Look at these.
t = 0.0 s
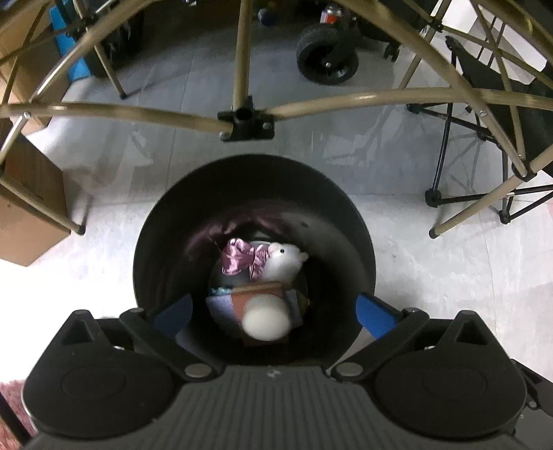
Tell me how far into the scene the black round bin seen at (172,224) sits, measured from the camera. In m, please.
roughly 0.262 m
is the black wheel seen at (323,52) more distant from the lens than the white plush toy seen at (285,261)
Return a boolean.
true
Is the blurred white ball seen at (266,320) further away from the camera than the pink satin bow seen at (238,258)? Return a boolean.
false
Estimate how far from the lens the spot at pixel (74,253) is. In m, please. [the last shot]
roughly 0.469 m
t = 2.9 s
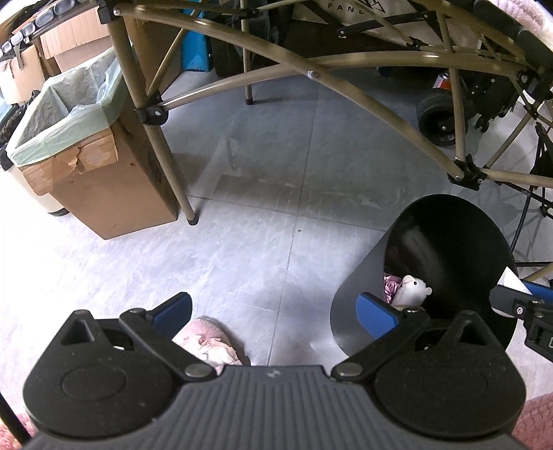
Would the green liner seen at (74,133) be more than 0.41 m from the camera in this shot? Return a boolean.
false
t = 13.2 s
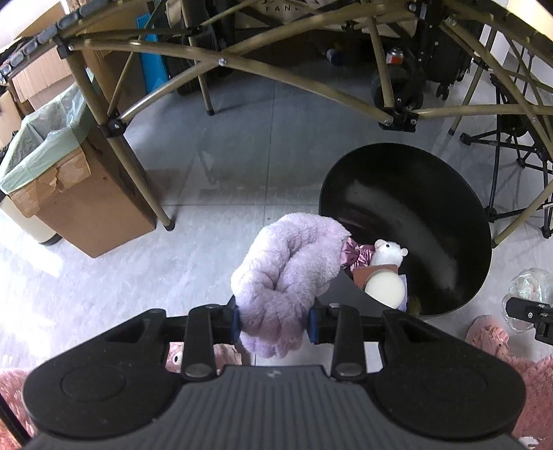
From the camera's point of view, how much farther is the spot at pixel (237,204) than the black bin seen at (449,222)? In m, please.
roughly 0.284 m
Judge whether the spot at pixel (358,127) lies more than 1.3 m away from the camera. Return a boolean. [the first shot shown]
false
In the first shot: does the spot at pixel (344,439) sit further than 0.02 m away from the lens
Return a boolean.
true
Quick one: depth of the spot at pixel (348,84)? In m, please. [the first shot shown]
roughly 0.654 m
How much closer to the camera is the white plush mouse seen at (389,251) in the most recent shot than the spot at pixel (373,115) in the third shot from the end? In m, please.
0.186 m
